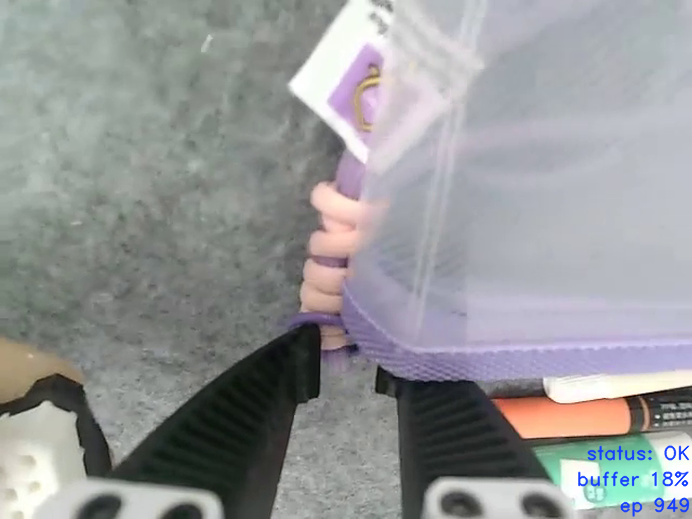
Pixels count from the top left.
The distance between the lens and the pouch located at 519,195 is 0.117 m.
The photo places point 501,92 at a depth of 0.105 m.
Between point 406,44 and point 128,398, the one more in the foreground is point 406,44.
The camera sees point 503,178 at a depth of 0.115 m.
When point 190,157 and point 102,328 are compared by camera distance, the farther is point 102,328.
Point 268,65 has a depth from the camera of 0.105 m.
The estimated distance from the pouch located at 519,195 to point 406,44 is 0.044 m.
